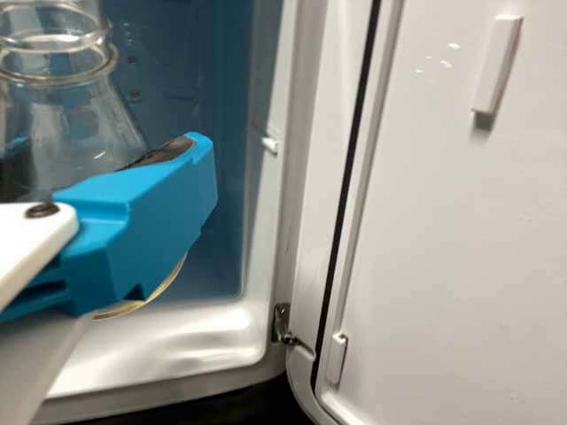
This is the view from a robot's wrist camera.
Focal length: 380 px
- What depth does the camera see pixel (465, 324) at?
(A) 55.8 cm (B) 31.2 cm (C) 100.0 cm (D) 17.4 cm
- (D) 17.4 cm
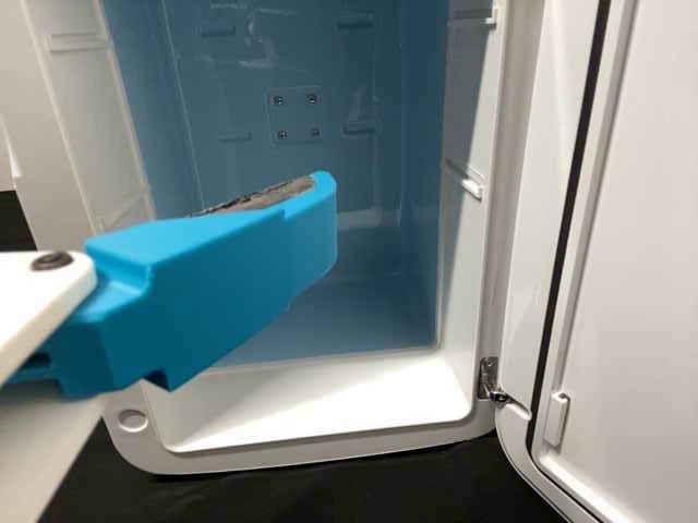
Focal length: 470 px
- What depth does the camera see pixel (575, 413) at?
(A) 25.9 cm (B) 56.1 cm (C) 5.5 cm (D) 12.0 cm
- (A) 25.9 cm
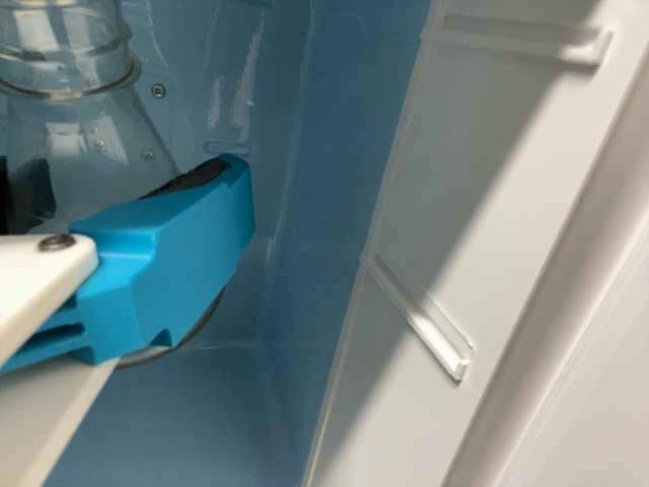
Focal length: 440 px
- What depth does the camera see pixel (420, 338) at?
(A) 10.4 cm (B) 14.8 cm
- (B) 14.8 cm
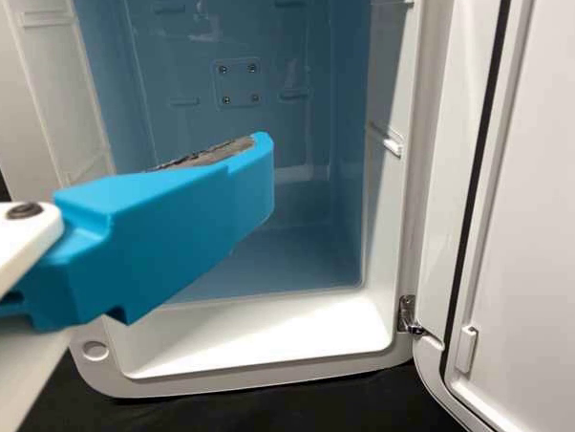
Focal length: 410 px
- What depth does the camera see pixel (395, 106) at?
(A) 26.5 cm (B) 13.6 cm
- (A) 26.5 cm
